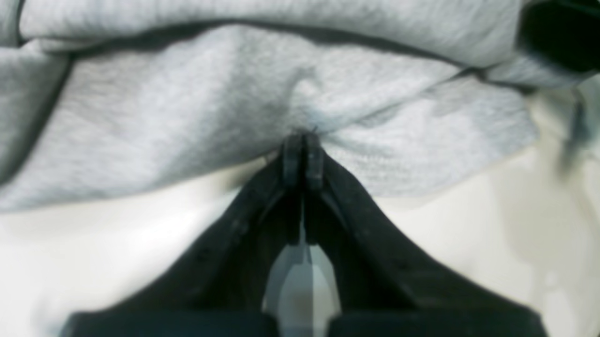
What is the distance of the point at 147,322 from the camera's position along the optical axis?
4.0 centimetres

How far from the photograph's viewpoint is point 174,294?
52mm

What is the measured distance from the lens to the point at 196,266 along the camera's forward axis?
5.9cm

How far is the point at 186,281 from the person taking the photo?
55 millimetres

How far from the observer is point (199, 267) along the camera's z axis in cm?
5.8
